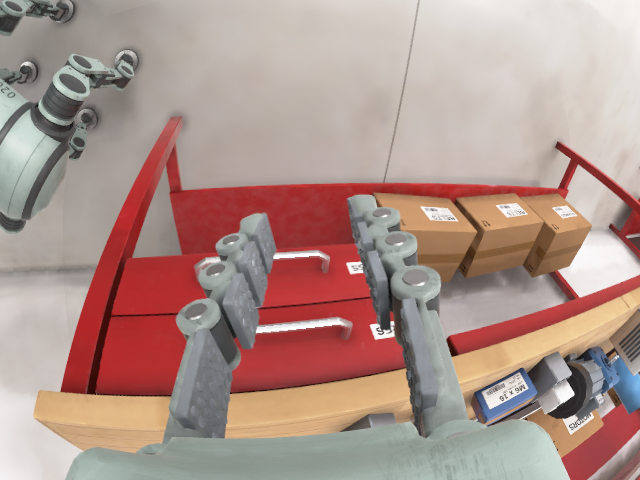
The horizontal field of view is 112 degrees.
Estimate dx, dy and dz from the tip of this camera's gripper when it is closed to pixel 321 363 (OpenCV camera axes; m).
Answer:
(0.006, 0.157, 0.249)

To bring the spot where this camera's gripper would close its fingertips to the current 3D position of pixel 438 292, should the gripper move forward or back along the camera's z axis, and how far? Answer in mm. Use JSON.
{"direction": "back", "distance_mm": 61}

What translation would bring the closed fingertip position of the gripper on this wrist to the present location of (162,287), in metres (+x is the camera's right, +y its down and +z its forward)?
(-0.240, 0.073, 0.316)

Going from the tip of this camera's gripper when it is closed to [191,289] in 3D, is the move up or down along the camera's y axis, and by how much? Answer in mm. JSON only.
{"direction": "down", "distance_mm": 74}

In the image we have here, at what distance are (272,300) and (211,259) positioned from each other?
0.356 ft

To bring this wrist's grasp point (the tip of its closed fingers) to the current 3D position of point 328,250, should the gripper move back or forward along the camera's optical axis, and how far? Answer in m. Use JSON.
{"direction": "forward", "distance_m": 0.422}

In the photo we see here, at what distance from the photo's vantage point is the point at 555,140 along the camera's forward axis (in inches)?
59.88

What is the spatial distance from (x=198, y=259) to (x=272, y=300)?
15.3cm

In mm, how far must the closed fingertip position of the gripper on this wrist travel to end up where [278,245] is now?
1200

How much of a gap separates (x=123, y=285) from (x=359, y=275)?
386 millimetres

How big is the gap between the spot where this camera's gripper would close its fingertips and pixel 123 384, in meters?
0.354

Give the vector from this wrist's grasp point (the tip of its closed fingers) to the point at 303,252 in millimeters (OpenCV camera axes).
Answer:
(-20, 18, 346)

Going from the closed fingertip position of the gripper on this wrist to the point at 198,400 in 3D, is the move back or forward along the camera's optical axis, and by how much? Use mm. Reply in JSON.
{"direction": "back", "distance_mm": 79}

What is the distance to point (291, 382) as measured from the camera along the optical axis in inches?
14.71

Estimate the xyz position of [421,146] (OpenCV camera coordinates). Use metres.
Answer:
(0.462, -0.425, 1.401)

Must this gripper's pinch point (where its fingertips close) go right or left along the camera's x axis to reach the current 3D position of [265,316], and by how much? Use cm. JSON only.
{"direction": "left", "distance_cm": 7.2}

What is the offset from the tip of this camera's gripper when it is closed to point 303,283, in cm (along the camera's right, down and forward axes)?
(-2.1, 6.6, 35.6)

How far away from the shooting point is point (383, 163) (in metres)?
1.422

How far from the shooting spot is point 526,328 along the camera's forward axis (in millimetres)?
471

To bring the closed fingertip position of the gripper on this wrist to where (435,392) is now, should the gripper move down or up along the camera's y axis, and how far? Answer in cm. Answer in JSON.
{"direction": "down", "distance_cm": 3.0}
